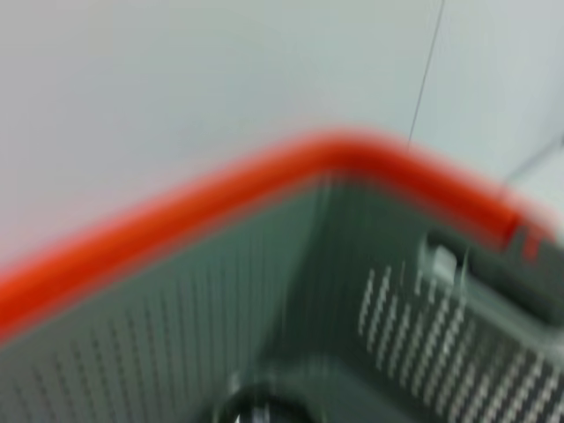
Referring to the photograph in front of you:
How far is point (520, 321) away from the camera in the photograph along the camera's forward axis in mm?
313

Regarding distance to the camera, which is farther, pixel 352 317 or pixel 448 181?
pixel 352 317

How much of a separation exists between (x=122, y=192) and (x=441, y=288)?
203mm

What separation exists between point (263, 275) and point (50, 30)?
199 millimetres

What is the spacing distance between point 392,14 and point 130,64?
0.568 ft

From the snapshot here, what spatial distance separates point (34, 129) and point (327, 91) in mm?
169

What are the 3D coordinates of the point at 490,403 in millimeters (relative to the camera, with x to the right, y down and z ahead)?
(135, 119, 343)

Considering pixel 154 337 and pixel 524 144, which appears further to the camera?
pixel 524 144

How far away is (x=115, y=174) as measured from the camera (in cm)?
24.7

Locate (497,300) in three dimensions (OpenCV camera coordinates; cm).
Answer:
(13.2, 5.1, 32.4)

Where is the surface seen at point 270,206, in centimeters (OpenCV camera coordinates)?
(-0.3, -0.5, 31.7)

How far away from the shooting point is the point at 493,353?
12.93 inches

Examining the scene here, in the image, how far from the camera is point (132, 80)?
0.227 meters

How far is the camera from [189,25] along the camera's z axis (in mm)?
230

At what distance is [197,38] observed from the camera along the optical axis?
0.776ft

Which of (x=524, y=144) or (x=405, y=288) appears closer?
(x=405, y=288)

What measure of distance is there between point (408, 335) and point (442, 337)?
1.00 inches

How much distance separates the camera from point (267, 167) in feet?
0.984

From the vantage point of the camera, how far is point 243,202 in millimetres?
302

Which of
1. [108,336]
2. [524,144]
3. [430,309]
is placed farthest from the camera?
[524,144]

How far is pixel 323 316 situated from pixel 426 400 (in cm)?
9.1

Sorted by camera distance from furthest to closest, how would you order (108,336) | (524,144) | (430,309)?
1. (524,144)
2. (430,309)
3. (108,336)

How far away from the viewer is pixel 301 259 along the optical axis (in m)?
0.362
